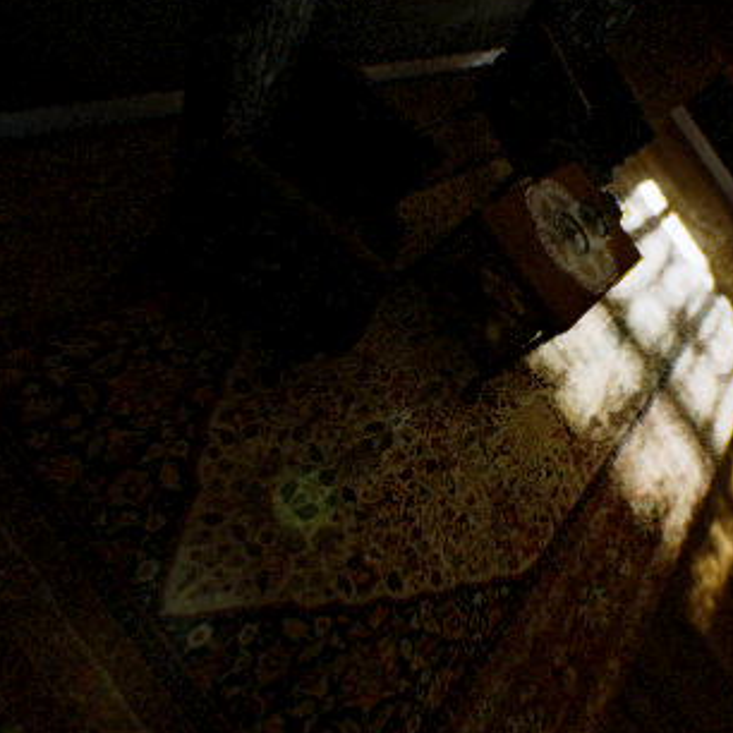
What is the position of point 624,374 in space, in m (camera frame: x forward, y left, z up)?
(5.02, -1.77, -0.06)

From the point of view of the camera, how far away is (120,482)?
2.64 metres

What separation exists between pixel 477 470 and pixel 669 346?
274cm

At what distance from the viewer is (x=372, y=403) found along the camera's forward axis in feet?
11.5

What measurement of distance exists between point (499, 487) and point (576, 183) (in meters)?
1.77

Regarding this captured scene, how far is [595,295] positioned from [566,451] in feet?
3.17

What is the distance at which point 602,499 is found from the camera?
423 centimetres

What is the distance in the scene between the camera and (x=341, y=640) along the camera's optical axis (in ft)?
9.33

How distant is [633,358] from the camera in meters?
5.21

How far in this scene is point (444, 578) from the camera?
327cm

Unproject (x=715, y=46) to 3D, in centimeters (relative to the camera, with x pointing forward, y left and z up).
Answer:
(627, -301, 273)

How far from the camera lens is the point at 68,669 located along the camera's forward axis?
7.53 feet

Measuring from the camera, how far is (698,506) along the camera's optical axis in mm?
4858

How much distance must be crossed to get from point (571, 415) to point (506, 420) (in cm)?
61

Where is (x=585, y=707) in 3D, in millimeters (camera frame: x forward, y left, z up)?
(3407, -1018, -1566)

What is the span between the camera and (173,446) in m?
2.81
